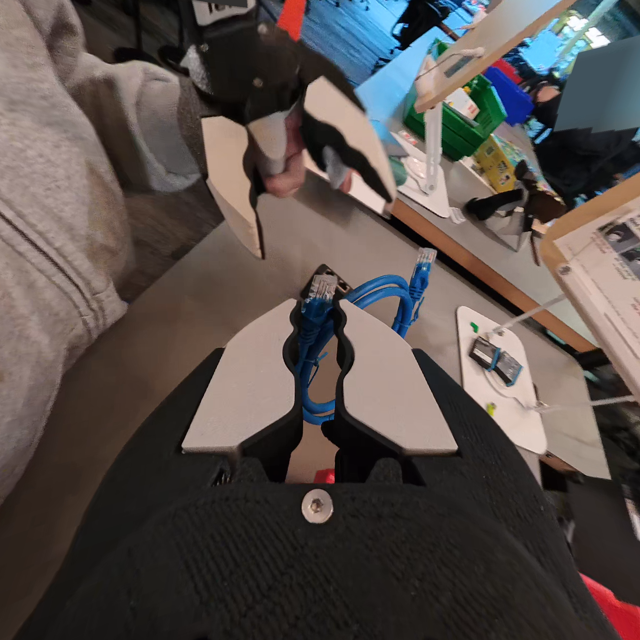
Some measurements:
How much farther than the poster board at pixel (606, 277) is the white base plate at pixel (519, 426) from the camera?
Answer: Approx. 8.7 centimetres.
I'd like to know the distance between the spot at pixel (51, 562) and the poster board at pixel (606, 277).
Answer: Approx. 59.6 centimetres.
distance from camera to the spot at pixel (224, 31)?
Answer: Approx. 17.0 centimetres.
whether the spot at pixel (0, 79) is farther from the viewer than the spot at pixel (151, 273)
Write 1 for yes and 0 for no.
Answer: 0
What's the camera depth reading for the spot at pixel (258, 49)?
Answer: Approx. 17.1 centimetres.
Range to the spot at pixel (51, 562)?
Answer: Approx. 17.7 centimetres.
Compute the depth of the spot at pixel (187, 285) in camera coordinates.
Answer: Approx. 30.3 centimetres.
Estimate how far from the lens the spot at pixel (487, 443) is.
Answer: Approx. 6.5 centimetres.
